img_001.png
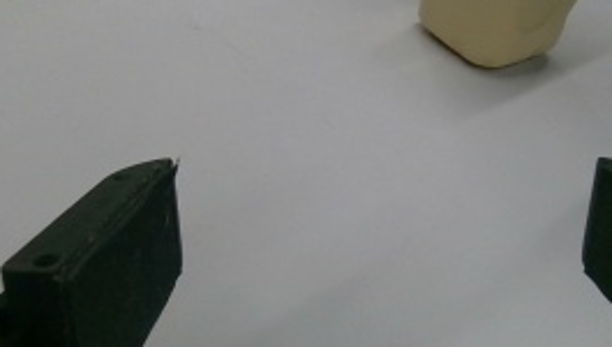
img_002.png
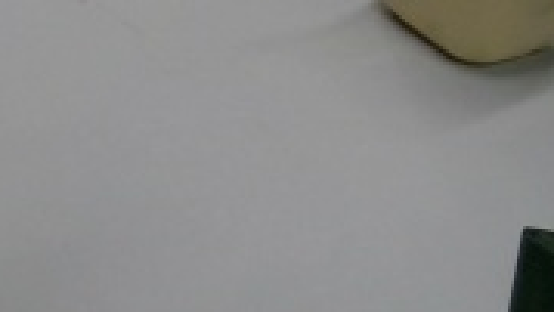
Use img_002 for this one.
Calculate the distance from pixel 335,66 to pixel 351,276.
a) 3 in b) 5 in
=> b
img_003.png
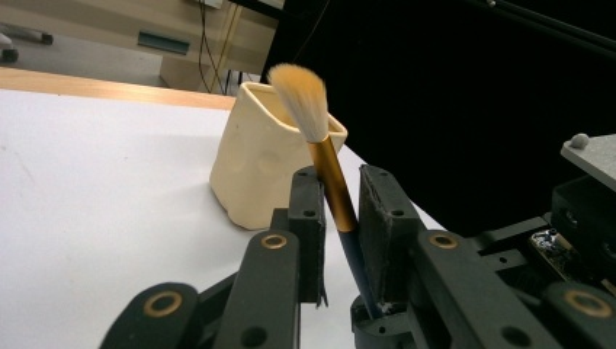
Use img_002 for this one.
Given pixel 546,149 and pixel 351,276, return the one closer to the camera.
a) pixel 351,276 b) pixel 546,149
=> a
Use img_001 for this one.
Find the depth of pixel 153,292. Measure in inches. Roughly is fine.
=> 3 in
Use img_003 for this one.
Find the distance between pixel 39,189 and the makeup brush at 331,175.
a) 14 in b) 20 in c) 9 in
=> c
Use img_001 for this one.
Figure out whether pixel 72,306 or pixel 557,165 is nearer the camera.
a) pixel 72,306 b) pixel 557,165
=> a
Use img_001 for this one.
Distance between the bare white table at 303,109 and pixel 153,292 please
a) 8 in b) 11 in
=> a
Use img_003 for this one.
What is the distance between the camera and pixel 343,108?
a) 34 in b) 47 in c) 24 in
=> b
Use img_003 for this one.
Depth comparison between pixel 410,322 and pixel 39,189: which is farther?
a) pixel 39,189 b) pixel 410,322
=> a
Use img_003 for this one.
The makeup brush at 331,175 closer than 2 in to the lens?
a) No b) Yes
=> a
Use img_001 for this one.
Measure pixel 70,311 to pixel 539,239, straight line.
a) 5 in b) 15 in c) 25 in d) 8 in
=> d
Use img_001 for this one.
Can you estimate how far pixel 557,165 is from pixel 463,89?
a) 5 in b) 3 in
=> b
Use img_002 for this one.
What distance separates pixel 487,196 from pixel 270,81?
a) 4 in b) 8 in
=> a
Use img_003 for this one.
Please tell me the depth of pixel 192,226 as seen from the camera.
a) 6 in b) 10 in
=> b
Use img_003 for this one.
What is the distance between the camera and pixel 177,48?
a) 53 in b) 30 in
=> a
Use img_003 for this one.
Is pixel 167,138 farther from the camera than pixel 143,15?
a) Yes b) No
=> b
